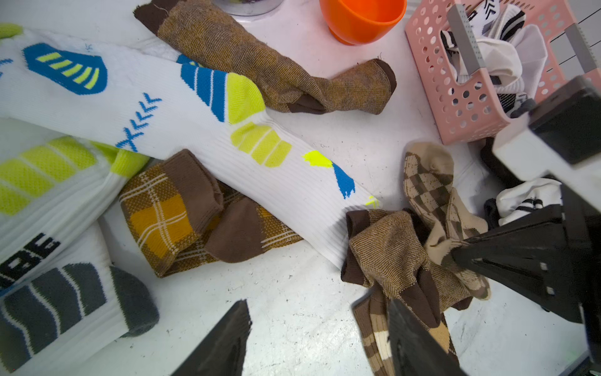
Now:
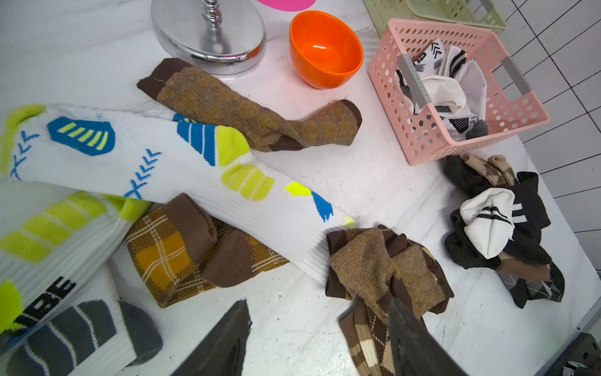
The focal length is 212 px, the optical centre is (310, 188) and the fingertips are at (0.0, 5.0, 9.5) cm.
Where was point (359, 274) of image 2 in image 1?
[383, 260]
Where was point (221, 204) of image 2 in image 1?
[229, 167]
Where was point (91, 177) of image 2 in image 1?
[77, 120]
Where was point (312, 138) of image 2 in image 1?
[338, 100]
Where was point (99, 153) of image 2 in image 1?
[87, 92]
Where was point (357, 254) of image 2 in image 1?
[383, 238]
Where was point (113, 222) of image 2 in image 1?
[103, 176]
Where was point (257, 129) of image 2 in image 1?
[275, 82]
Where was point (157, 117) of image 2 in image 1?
[158, 57]
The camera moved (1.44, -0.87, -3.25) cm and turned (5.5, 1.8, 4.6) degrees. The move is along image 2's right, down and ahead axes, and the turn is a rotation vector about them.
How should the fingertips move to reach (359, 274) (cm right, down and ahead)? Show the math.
Same point in image 1: (383, 260)
Lens distortion: small
Without the rotation = (383, 260) rotated by (-5.5, -1.8, -4.6) degrees = (385, 276)
Shift in x = 385 - 359 = 26 px
Pixels from centre = 385 - 310 = 75 px
Depth = (focal length * move right - pixels from centre * move ahead) / shift = (212 * 1.44 - 75 * (-3.25)) / 26 = (305.28 - (-243.75)) / 26 = 549.03 / 26 = 21.1 cm
Right of the camera ~ 4.9 cm
Down from the camera ~ 8.0 cm
Offset = (right, down, depth) - fingertips = (4.9, 8.0, 21.1) - (0.0, 5.0, 9.5) = (4.9, 3.0, 11.6) cm
Would the fingertips close on that exact spot? no
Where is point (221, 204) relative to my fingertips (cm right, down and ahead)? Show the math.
Same point in image 1: (229, 167)
Lens distortion: small, but non-square pixels can throw off triangulation
Depth ~ 21.0 cm
Right of the camera = (x - centre x) * depth / focal length = (221 - 310) * 21.0 / 212 = -8.8 cm
Down from the camera = (y - centre y) * depth / focal length = (204 - 188) * 21.0 / 212 = 1.6 cm
Offset = (right, down, depth) - fingertips = (-8.8, 1.6, 21.0) - (0.0, 5.0, 9.5) = (-8.8, -3.4, 11.5) cm
Would the fingertips close on that exact spot? no
